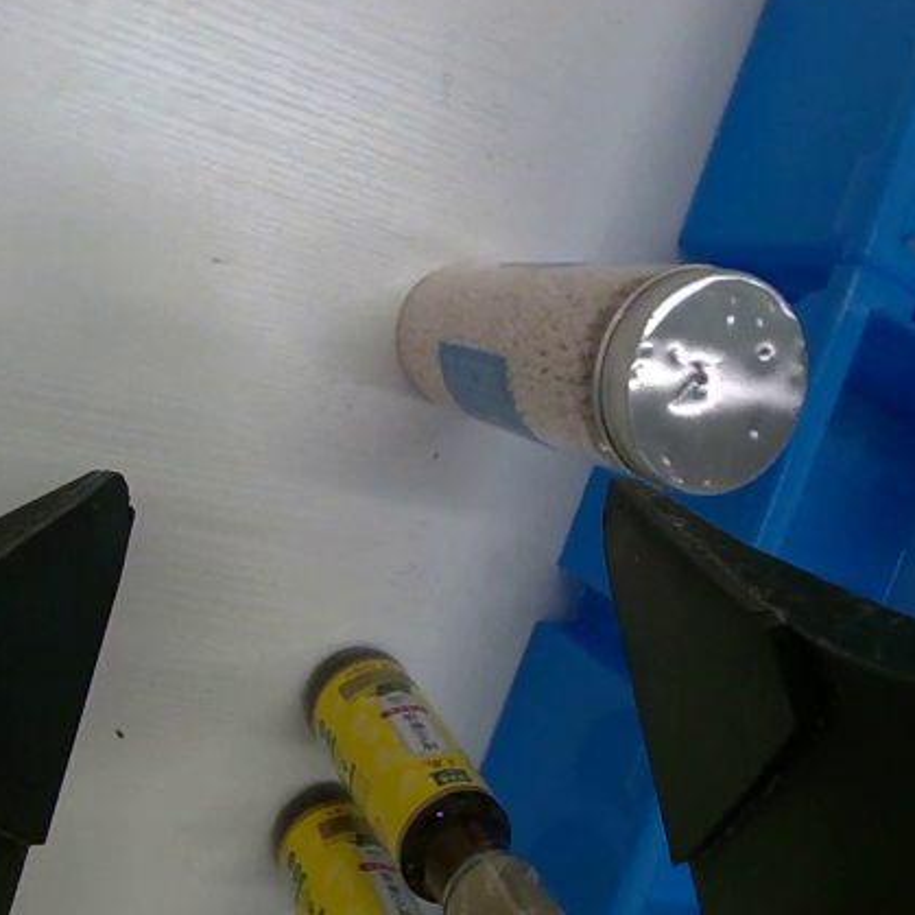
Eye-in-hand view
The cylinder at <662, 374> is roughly 5.1 centimeters across.
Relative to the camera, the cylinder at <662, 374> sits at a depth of 20.6 centimeters.
